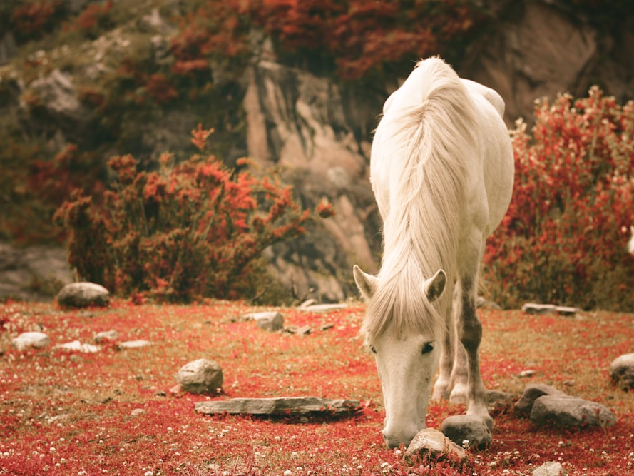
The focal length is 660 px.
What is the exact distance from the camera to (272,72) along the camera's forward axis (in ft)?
60.3

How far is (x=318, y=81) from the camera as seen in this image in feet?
60.5

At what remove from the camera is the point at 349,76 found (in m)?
18.0

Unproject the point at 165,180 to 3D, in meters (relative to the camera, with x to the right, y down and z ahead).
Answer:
(-3.05, -1.16, 13.36)

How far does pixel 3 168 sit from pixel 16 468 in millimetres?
15718

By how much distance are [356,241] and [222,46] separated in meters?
6.68

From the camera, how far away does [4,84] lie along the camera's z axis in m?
19.2

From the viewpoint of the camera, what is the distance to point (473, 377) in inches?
215

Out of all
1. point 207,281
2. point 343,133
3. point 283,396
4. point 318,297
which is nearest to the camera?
point 283,396

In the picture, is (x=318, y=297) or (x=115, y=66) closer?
(x=318, y=297)

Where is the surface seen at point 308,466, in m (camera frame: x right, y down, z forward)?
(-0.06, 1.48, 4.29)

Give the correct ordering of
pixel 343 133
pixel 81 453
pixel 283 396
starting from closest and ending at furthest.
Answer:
1. pixel 81 453
2. pixel 283 396
3. pixel 343 133

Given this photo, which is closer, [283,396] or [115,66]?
[283,396]

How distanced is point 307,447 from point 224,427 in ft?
2.70

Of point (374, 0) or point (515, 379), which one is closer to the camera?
point (515, 379)

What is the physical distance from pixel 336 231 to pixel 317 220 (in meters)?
0.85

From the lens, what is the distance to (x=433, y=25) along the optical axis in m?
17.4

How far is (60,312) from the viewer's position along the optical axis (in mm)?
10591

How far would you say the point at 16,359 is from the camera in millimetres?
7543

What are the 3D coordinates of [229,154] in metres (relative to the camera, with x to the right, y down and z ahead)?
(-2.37, -2.27, 18.08)

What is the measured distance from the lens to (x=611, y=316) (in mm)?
10311

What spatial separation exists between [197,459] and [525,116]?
49.1 feet

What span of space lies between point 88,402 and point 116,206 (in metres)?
7.72
